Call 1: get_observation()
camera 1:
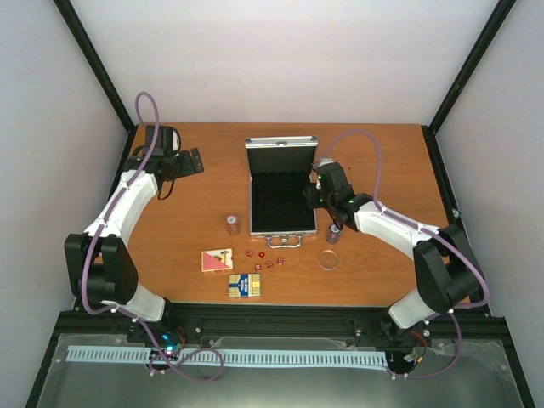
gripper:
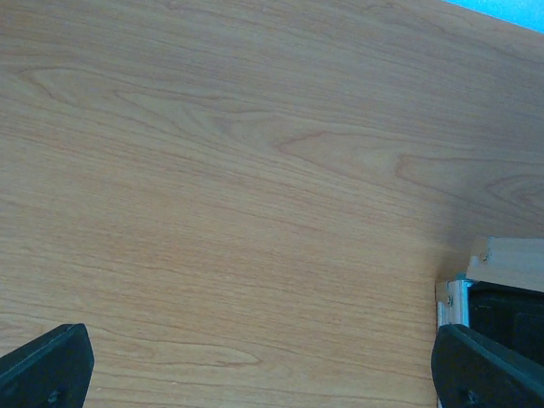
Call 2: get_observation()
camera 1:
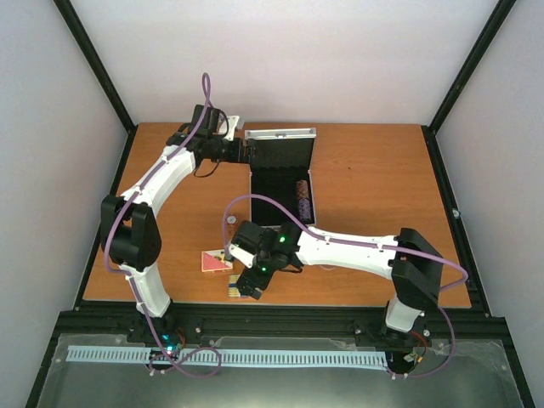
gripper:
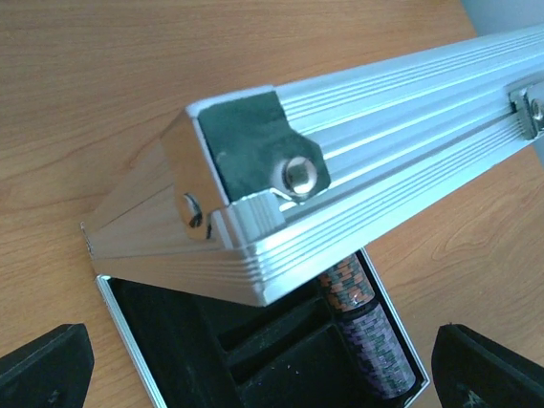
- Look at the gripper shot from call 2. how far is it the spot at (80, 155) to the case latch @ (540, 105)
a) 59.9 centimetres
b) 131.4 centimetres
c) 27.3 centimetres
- c
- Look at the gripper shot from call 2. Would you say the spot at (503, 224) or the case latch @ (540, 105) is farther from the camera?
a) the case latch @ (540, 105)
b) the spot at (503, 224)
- b
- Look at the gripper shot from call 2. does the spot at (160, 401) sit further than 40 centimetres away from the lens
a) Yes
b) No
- b
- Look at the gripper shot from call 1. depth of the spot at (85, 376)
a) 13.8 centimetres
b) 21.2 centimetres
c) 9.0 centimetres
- c
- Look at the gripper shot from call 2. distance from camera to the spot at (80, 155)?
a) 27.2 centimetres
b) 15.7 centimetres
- a
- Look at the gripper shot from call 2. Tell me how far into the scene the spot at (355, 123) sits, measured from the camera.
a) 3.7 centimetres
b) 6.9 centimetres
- b
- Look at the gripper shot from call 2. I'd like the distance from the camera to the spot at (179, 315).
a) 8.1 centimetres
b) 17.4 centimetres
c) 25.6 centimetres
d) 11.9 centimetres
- c
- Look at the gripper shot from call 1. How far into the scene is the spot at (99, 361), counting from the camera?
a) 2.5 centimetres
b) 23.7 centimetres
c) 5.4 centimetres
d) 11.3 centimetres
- b
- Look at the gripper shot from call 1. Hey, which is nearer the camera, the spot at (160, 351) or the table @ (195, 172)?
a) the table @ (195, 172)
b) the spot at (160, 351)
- b
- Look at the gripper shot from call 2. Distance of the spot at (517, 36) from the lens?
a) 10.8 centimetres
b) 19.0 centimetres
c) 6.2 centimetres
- a
